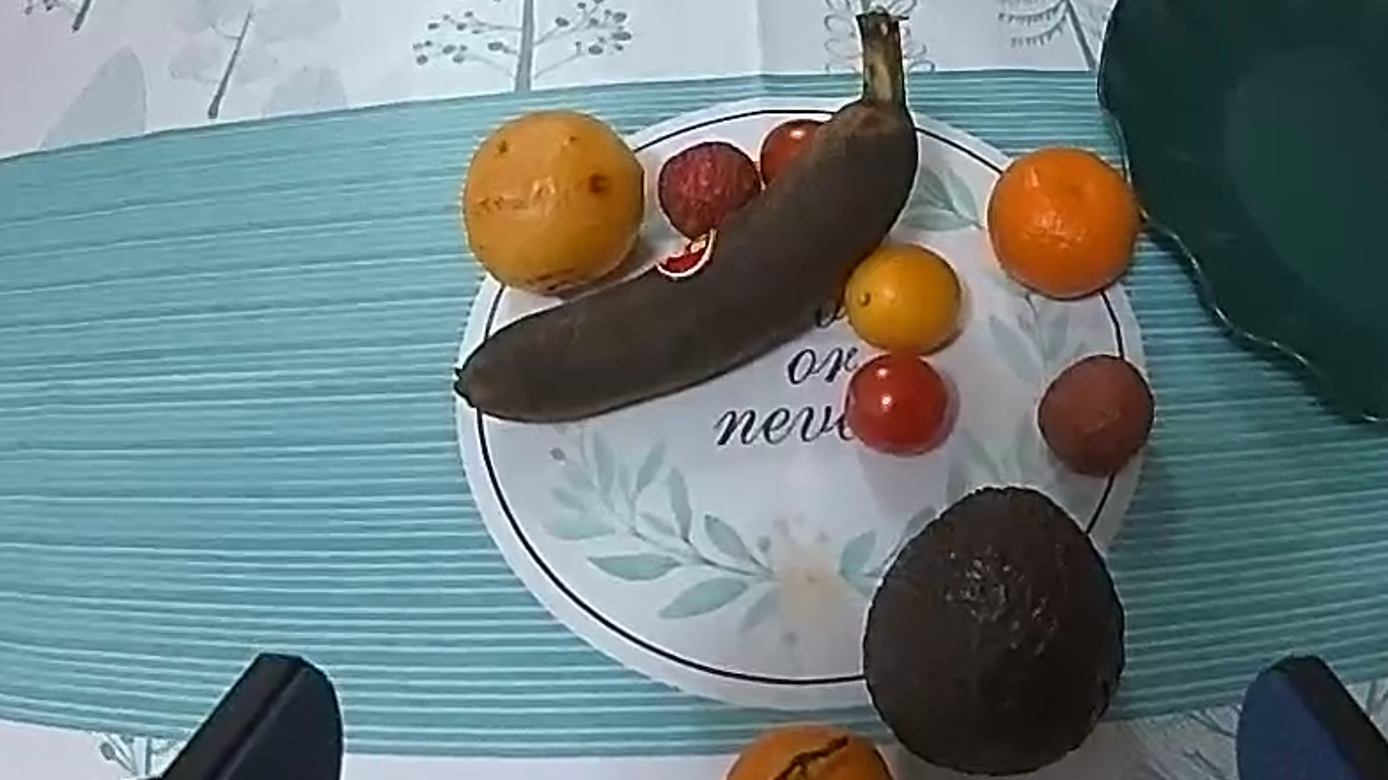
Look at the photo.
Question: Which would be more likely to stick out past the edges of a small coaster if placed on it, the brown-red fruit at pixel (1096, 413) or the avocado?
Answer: the avocado

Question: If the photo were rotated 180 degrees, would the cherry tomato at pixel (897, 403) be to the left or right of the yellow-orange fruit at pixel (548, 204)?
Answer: left

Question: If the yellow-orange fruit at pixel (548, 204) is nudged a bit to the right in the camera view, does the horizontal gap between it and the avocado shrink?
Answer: yes

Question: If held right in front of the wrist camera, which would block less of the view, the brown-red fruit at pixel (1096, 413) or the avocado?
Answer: the brown-red fruit

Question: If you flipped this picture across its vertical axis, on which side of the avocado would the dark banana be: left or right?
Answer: right

